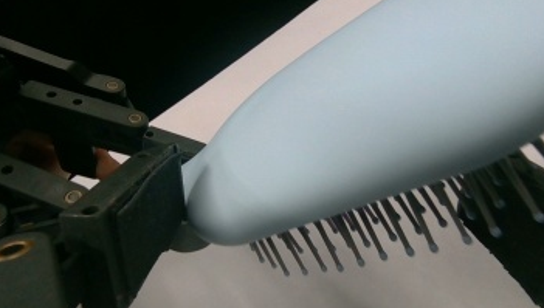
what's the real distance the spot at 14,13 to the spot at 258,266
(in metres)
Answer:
Straight line: 0.937 metres.
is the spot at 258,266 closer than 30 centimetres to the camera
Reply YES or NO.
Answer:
YES
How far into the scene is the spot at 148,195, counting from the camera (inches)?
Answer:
It's roughly 3.0 inches from the lens.
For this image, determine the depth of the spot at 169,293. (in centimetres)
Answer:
21.4 centimetres from the camera.
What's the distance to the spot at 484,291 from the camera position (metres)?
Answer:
Around 0.134 metres.
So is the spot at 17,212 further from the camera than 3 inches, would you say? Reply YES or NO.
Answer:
YES
